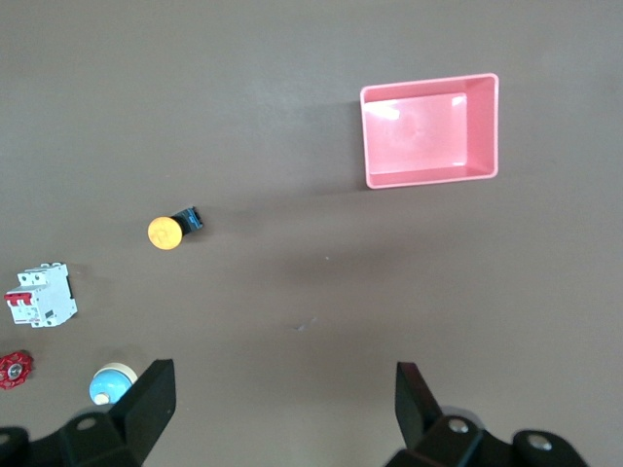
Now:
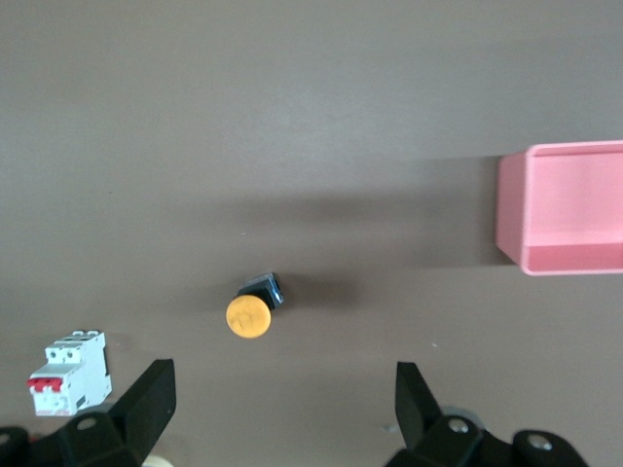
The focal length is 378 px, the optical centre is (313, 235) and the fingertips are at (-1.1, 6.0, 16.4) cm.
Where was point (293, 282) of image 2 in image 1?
[209, 213]
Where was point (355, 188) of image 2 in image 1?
[251, 133]
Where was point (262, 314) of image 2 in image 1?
[174, 231]
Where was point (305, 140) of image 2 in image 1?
[208, 97]
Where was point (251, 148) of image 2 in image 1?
[166, 106]
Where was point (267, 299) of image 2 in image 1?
[183, 222]
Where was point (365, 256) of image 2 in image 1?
[264, 189]
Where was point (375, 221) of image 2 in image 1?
[269, 159]
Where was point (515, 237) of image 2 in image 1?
[363, 161]
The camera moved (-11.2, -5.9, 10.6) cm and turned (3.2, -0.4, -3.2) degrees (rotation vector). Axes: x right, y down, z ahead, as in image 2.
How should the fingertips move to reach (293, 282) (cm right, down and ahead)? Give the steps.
Same point in image 1: (209, 213)
Lens distortion: small
Without the rotation = (209, 213) rotated by (-3.2, 0.4, 3.2) degrees = (213, 228)
Disparity in x = 213 - 293 = -80 px
Pixels from centre = 213 - 313 = -100 px
Depth = (focal length * move right - pixels from centre * move ahead) / disparity = (378 * (-11.2) - (-100) * 10.6) / (-80) = (-4233.6 - (-1060)) / (-80) = -3173.6 / (-80) = 39.7 cm
Right of the camera = (x - centre x) * depth / focal length = (293 - 313) * 39.7 / 378 = -2.1 cm
Down from the camera = (y - centre y) * depth / focal length = (282 - 235) * 39.7 / 378 = 4.9 cm
Offset = (right, down, depth) - fingertips = (-2.1, 4.9, 39.7) - (-1.1, 6.0, 16.4) = (-1.0, -1.1, 23.3) cm
Would closing now pinch that exact spot? no
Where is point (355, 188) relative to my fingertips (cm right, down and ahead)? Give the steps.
Same point in image 1: (251, 133)
Lens distortion: small
Without the rotation = (251, 133) rotated by (-3.2, 0.4, 3.2) degrees = (260, 152)
Disparity in x = 260 - 355 = -95 px
Pixels from centre = 260 - 313 = -53 px
Depth = (focal length * move right - pixels from centre * move ahead) / disparity = (378 * (-11.2) - (-53) * 10.6) / (-95) = (-4233.6 - (-561.8)) / (-95) = -3671.8 / (-95) = 38.7 cm
Right of the camera = (x - centre x) * depth / focal length = (355 - 313) * 38.7 / 378 = 4.3 cm
Down from the camera = (y - centre y) * depth / focal length = (188 - 235) * 38.7 / 378 = -4.8 cm
Offset = (right, down, depth) - fingertips = (4.3, -4.8, 38.7) - (-1.1, 6.0, 16.4) = (5.4, -10.8, 22.3) cm
Would closing now pinch that exact spot? no
